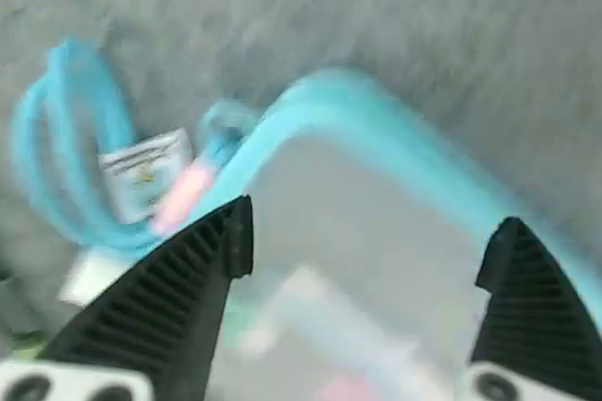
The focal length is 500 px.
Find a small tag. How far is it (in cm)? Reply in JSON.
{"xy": [140, 171], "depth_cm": 18.4}
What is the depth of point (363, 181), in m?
0.193
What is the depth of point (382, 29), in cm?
17.0
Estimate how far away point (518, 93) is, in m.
0.181
